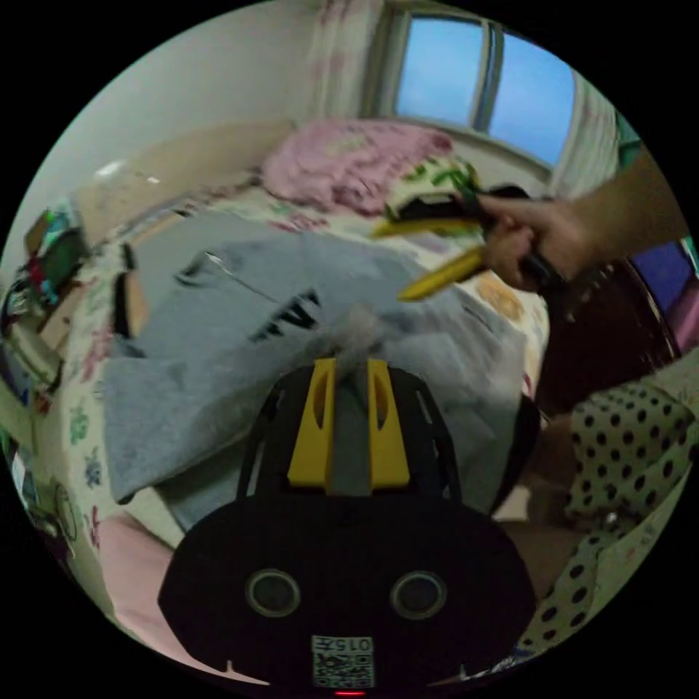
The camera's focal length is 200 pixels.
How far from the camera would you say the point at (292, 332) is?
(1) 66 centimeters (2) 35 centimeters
2
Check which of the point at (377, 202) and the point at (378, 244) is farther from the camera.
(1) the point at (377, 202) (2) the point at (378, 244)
1
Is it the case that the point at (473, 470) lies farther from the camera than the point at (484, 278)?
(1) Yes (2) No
2
